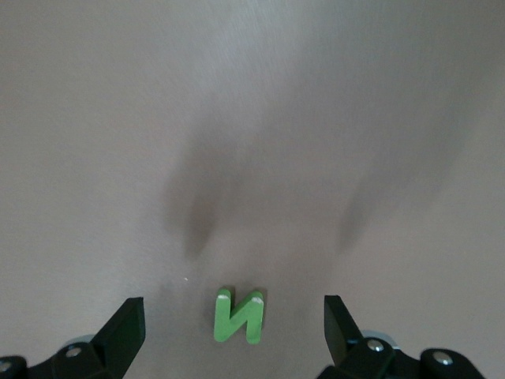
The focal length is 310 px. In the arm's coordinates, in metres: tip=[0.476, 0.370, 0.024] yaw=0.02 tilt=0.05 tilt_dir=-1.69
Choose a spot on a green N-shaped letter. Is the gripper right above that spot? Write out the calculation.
Green N-shaped letter: at (237, 315)
Where the gripper would land: (237, 275)
Error right in the image ≈ 0.001 m
Error up in the image ≈ -0.023 m
Image right, in the arm's axes = (cos(yaw), sin(yaw)) = (cos(0.02), sin(0.02)) = (1.000, 0.020)
Image up, in the arm's axes = (-sin(yaw), cos(yaw)) = (-0.020, 1.000)
Move = error right × image right + error up × image up = 0.001 × (1.000, 0.020) + (-0.023) × (-0.020, 1.000) = (0.001, -0.023) m
New position = tip + move = (0.476, 0.370) + (0.001, -0.023) = (0.477, 0.347) m
Length of the move = √(0.001² + (-0.023)²) = 0.023 m
Lined up (within 0.02 m)? 0.023 ≥ 0.02, so no
